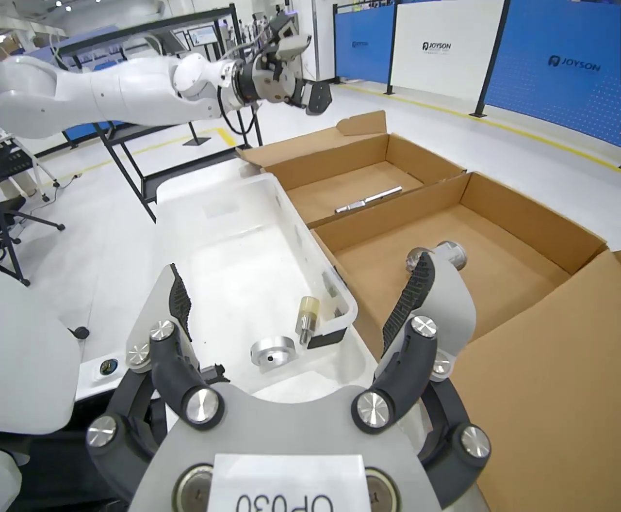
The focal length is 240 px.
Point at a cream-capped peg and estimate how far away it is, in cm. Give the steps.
Pixel: (306, 317)
Endpoints: (302, 344), (311, 297)
Apparent size = sqrt((311 - 302)^2 + (344 - 297)^2) = 48 px
Physical size: about 5.9 cm
Distance from the camera = focal length * physical size / apparent size = 240 * 5.9 / 48 = 29.5 cm
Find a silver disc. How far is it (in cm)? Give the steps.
Pixel: (273, 352)
Endpoints: (251, 360), (293, 343)
Apparent size = sqrt((293 - 251)^2 + (360 - 343)^2) = 45 px
Physical size: about 5.1 cm
Distance from the camera = focal length * physical size / apparent size = 240 * 5.1 / 45 = 27.2 cm
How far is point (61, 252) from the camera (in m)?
1.675
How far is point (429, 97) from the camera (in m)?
3.044
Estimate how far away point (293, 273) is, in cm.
36.5
